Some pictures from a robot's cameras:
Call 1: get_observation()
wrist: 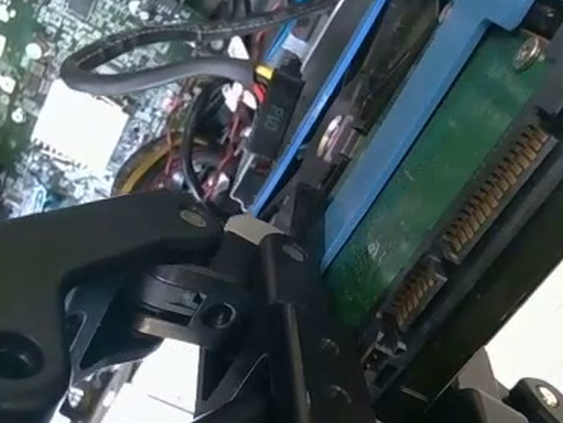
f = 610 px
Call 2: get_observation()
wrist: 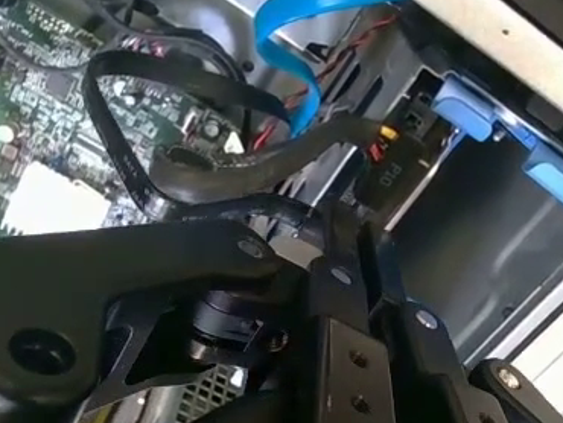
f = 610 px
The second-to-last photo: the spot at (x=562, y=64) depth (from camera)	8 centimeters
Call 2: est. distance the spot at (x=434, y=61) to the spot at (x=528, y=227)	8 centimeters
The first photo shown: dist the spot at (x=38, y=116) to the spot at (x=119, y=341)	30 centimeters
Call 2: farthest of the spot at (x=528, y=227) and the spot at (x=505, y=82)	The spot at (x=528, y=227)
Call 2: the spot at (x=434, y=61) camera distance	16 centimeters
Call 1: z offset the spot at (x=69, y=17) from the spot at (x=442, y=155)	24 centimeters
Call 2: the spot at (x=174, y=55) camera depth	30 centimeters
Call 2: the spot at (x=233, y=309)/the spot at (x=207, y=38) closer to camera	The spot at (x=233, y=309)
